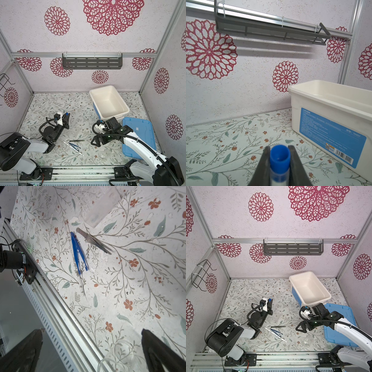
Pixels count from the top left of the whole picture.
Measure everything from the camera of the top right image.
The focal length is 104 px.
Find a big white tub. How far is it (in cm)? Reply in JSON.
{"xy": [350, 111], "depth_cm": 23.9}
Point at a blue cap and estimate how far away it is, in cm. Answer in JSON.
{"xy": [280, 157], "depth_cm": 7.6}
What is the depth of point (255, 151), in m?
0.33
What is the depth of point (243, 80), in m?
0.51
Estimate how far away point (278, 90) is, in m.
0.60
